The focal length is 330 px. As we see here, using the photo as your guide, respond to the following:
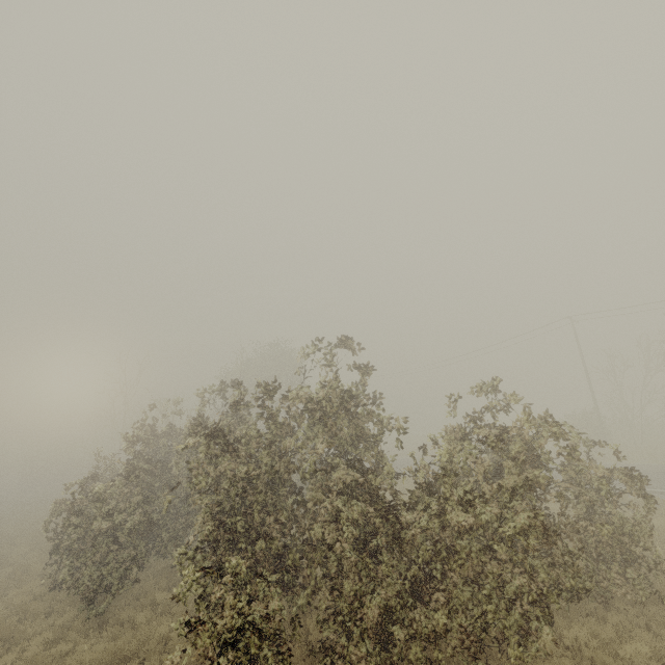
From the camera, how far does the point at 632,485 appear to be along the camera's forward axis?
8.19 meters

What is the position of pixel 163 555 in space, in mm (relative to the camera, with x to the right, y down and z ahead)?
(-6399, 8447, 12602)

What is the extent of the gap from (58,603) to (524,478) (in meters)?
15.3

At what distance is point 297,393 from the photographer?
840cm

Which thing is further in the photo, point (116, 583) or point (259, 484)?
point (116, 583)

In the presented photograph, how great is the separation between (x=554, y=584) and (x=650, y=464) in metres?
22.0

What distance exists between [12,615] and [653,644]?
1811cm

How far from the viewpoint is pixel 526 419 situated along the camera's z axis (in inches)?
275

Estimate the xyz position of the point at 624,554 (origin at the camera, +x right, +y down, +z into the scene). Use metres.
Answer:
(7.17, 5.44, 8.15)

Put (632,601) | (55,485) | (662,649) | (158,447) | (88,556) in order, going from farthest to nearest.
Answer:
1. (55,485)
2. (158,447)
3. (88,556)
4. (632,601)
5. (662,649)

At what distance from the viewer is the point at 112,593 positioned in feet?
33.7

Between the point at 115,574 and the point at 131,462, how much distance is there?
11.8 feet

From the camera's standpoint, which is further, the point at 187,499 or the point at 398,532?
the point at 187,499

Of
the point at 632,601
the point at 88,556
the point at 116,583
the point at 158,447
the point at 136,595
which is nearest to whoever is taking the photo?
the point at 632,601

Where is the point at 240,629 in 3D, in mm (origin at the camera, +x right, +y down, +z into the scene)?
(-1252, 4039, 4527)

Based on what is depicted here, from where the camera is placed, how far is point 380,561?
7.26 metres

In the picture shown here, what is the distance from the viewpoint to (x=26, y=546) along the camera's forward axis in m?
19.0

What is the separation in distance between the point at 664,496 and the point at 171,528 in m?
22.4
